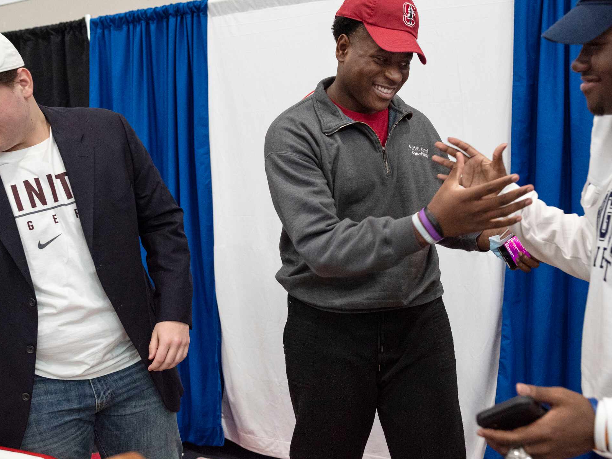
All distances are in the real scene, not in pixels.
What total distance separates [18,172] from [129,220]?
0.97ft

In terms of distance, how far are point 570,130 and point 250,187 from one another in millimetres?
1477

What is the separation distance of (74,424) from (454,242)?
110cm

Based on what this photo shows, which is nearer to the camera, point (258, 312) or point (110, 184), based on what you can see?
point (110, 184)

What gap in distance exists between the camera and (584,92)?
1029mm

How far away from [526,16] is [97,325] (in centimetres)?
198

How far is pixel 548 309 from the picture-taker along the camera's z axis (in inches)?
95.7

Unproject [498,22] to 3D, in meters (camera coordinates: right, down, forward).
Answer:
(0.79, -0.85, 2.47)

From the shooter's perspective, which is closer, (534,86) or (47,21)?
(534,86)

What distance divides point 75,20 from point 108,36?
0.29m

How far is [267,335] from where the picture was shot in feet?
9.84

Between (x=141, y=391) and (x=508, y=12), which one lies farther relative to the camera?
(x=508, y=12)

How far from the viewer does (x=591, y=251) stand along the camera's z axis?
3.61 feet

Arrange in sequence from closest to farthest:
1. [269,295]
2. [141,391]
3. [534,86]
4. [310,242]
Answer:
[310,242], [141,391], [534,86], [269,295]

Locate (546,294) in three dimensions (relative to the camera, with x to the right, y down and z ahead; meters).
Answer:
(0.98, 0.26, 2.42)

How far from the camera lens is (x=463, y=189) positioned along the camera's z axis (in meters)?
1.19

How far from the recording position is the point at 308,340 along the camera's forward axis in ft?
5.22

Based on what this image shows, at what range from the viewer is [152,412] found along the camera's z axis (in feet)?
5.43

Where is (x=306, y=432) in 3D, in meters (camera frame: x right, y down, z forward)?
(0.00, 0.54, 1.61)

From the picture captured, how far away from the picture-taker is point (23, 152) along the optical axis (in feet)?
5.27

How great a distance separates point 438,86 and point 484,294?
0.91m

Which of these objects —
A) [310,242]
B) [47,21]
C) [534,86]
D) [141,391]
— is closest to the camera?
[310,242]

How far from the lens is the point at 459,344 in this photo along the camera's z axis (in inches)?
103
